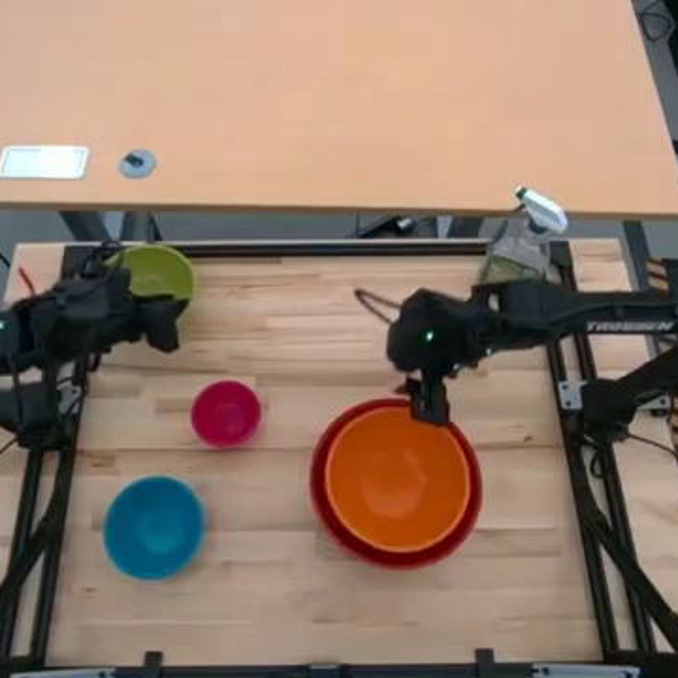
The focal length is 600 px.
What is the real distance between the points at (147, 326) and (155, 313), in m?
0.026
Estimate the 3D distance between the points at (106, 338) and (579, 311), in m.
0.582
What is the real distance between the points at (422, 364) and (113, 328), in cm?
40.8
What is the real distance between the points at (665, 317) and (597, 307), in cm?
6.8
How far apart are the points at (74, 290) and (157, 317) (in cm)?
10.7
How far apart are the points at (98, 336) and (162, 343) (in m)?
0.084
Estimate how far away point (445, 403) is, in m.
0.787
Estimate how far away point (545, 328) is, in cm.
65.5
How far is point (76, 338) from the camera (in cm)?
72.8
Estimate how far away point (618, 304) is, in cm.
65.7
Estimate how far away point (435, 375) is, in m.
0.804
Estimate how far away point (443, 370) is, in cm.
78.7
